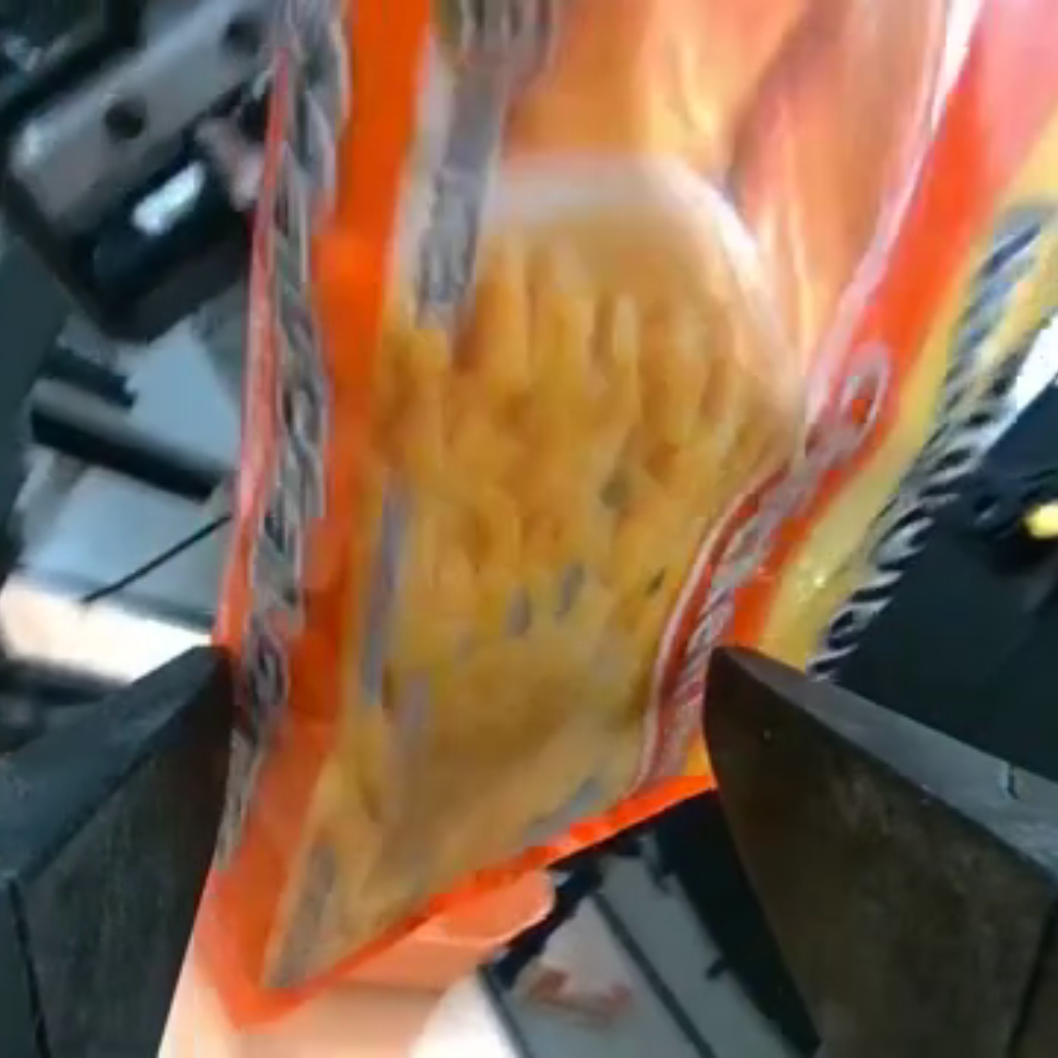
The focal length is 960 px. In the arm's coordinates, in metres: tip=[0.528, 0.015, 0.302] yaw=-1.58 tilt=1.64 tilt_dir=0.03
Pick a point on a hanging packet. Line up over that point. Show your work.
Hanging packet: pixel (621, 442)
Where the gripper would land: (477, 704)
Error right in the image ≈ -0.005 m (measured parallel to the ground, though from here the point appears right of the landing spot)
Error up in the image ≈ -0.009 m (measured parallel to the ground, though from here the point appears above the landing spot)
Image right, in the arm's axes = (cos(yaw), sin(yaw)) = (cos(-1.58), sin(-1.58)) = (-0.009, -1.000)
Image up, in the arm's axes = (-sin(yaw), cos(yaw)) = (1.000, -0.009)
Move = error right * image right + error up * image up = -0.005 * (-0.009, -1.000) + (-0.009) * (1.000, -0.009) = (-0.009, 0.005) m
New position = tip + move = (0.528, 0.015) + (-0.009, 0.005) = (0.519, 0.020) m
Distance to move = sqrt((-0.009)^2 + 0.005^2) = 0.010 m
Lined up already (within 0.02 m)? 0.010 < 0.02, so yes
